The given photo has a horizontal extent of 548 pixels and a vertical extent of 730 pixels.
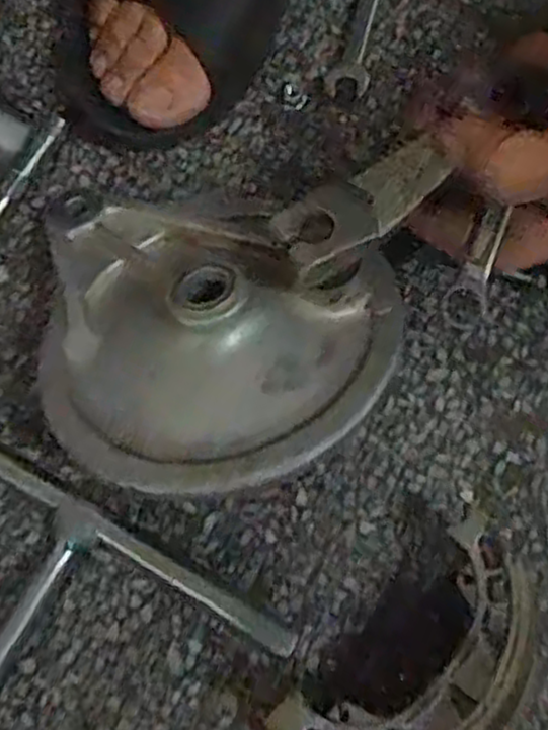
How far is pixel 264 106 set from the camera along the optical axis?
1.165 ft

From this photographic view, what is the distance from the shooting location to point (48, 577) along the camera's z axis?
301 mm

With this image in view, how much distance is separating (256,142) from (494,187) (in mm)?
141

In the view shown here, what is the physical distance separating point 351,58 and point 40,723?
30.8 cm

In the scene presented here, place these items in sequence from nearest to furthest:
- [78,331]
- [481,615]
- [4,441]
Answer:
[481,615], [78,331], [4,441]

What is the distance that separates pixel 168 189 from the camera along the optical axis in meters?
0.346

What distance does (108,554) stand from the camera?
1.014ft

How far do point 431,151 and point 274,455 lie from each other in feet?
0.367

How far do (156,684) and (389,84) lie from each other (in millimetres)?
274

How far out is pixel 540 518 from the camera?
306 millimetres

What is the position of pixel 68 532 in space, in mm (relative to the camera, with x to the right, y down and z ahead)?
(-78, 63, 302)

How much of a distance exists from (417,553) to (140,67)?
0.753 feet

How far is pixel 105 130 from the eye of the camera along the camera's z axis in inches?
13.96

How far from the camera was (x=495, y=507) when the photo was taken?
30.8cm

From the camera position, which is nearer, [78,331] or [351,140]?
[78,331]

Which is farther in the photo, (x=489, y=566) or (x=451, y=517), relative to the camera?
(x=451, y=517)

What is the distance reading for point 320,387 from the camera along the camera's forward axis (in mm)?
260

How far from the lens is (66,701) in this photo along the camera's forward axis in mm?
300

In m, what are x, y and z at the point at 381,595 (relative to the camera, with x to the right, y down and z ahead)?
(0.041, 0.088, 0.302)

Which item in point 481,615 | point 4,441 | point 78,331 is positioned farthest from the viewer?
point 4,441

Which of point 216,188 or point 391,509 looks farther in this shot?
point 216,188

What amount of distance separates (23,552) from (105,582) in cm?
3.5

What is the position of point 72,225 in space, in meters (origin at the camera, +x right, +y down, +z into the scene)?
(-0.084, -0.059, 0.324)
